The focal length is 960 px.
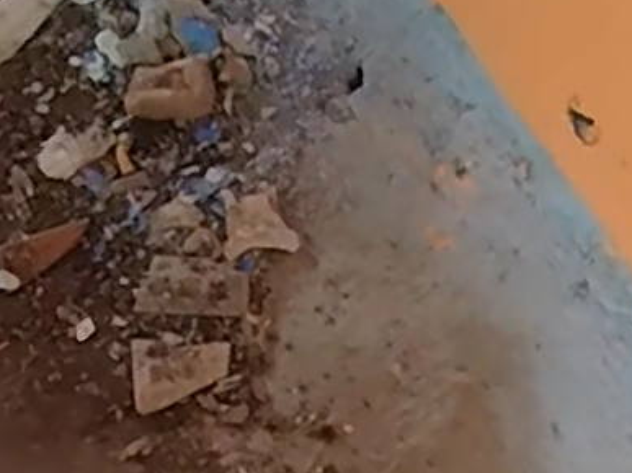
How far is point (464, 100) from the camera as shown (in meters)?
0.651

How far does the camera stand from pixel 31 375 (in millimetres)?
573

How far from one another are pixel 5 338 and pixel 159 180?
0.134 m

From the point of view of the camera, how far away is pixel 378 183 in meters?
0.624

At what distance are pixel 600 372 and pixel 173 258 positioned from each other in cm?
27.2

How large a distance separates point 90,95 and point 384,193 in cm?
20.1

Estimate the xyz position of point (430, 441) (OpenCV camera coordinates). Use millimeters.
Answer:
(68, 121, 570)

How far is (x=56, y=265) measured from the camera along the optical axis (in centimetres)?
58.8

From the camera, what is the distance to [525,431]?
1.896ft

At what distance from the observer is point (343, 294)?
1.986ft

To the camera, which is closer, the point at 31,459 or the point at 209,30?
the point at 31,459

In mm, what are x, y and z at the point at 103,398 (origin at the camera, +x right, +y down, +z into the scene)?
(-127, 97, 572)

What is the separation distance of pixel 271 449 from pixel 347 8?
0.301m

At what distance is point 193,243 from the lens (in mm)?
594

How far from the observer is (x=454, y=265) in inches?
24.09

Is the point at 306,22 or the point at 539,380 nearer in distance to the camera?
the point at 539,380

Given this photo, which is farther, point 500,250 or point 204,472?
point 500,250

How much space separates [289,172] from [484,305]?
0.150 m

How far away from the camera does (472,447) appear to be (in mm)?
571

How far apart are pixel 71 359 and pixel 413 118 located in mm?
272

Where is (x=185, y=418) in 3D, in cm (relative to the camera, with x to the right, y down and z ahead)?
(-7.8, 10.8, 57.1)
